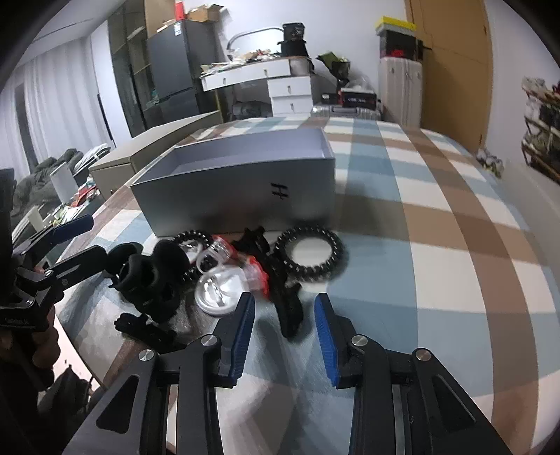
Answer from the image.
the point at (277,193) camera depth (centimeters)	16.1
the point at (367,320) to the point at (461,304) straight line (centimeters)	7.8
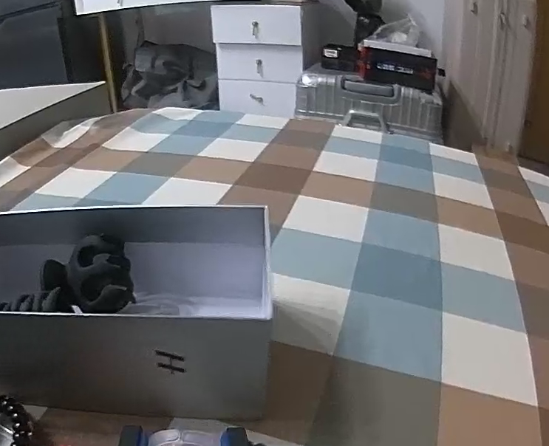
the point at (70,424) camera depth (centimeters)	19.0
the point at (70,424) to the point at (398,14) straight line (centimeters)	203.8
